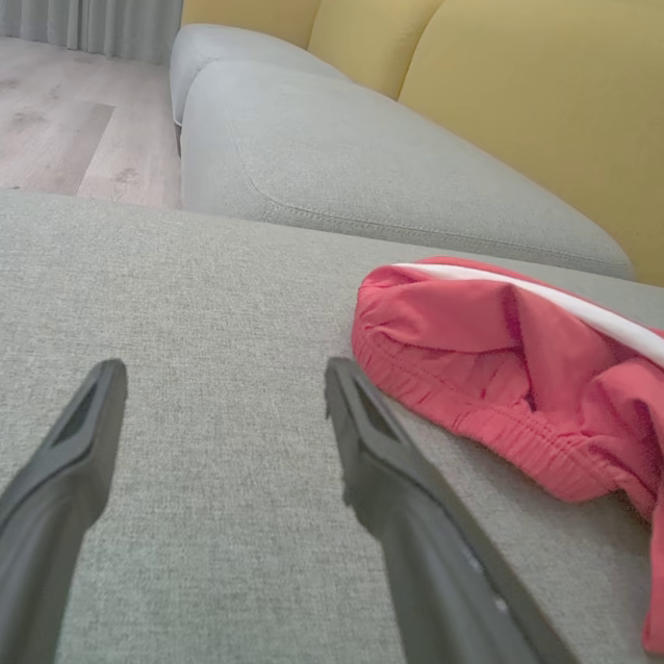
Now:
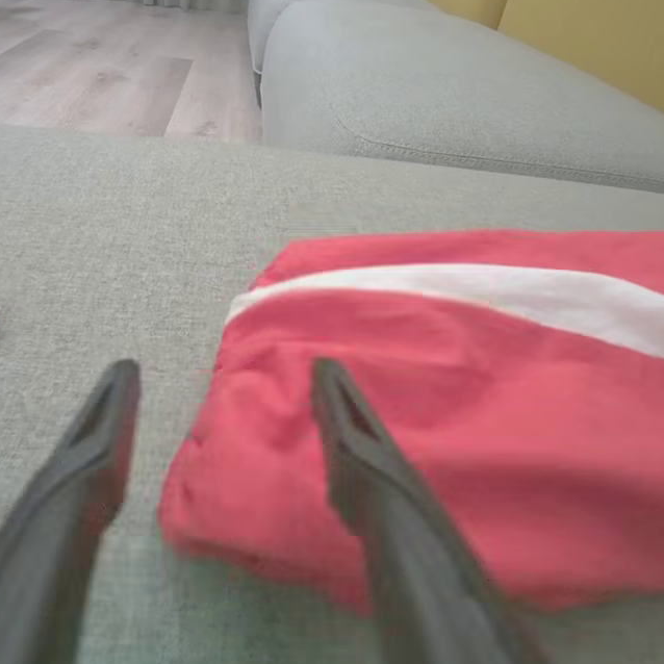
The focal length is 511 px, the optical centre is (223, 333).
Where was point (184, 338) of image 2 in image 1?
hidden
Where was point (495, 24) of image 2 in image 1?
[396, 96]
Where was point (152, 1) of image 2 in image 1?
[75, 46]
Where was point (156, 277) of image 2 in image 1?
[43, 362]
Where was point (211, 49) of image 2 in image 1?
[133, 97]
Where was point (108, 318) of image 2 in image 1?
out of view
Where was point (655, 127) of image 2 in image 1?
[533, 199]
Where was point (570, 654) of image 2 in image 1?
out of view
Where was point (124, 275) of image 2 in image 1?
[7, 360]
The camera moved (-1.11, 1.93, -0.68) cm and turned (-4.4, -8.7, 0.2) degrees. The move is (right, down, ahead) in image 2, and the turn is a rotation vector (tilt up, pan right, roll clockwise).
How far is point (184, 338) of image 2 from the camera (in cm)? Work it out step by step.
In image 1: hidden, so can't triangulate
Depth ≈ 18.8 cm
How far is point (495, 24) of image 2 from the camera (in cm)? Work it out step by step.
In image 1: (396, 96)
Lens distortion: too large to triangulate
Depth ≈ 140.0 cm
